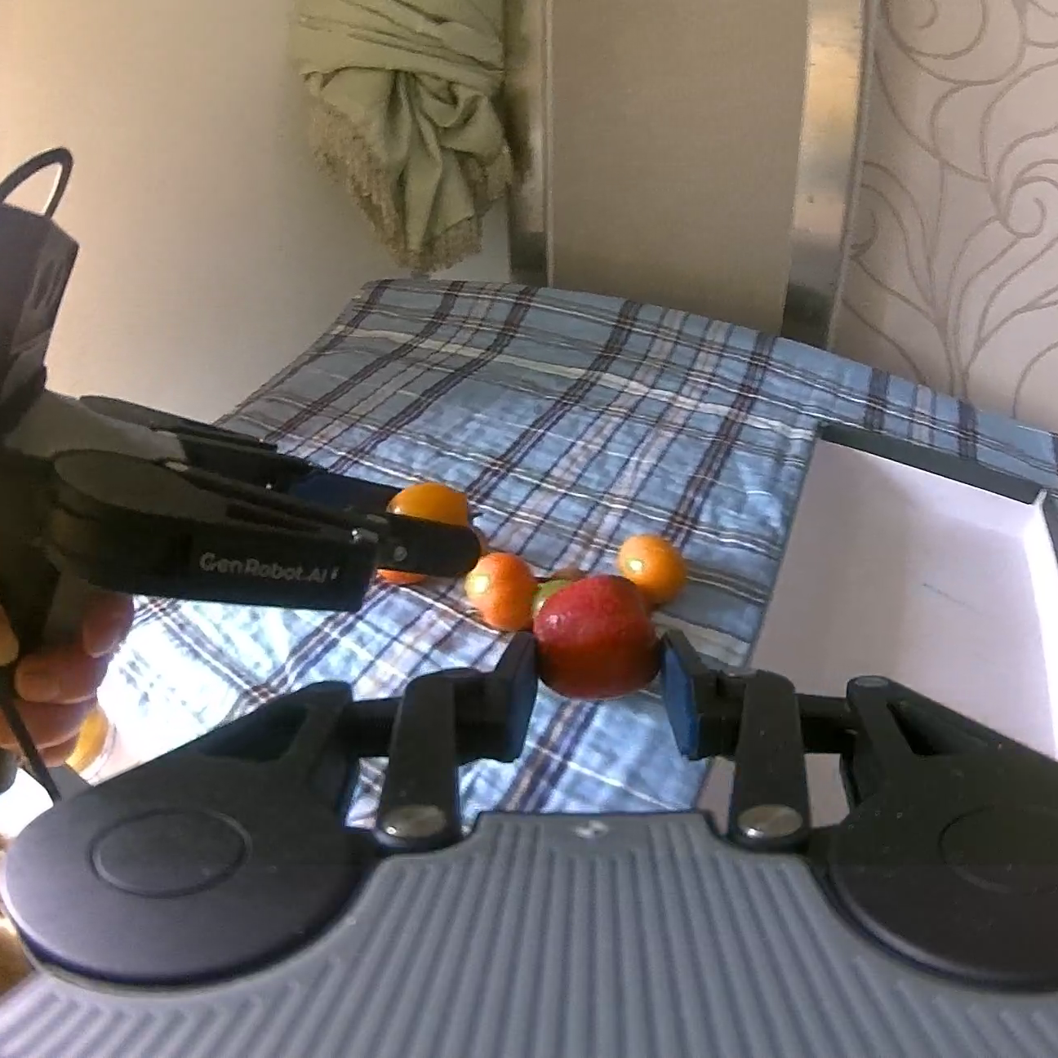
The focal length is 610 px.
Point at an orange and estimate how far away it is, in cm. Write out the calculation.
Pixel: (650, 562)
Edges: (628, 539), (678, 593)
Size in pixels = sqrt((678 - 628)^2 + (593 - 539)^2) = 74 px
Real size: about 3.8 cm
Depth = focal length * real size / size in pixels = 610 * 3.8 / 74 = 31.3 cm
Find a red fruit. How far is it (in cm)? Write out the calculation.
Pixel: (595, 636)
Edges: (587, 577), (605, 697)
Size in pixels = sqrt((605 - 587)^2 + (697 - 577)^2) = 121 px
Real size: about 2.9 cm
Depth = focal length * real size / size in pixels = 610 * 2.9 / 121 = 14.6 cm
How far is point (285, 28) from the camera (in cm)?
44.6
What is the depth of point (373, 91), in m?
0.496
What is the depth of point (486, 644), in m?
0.285
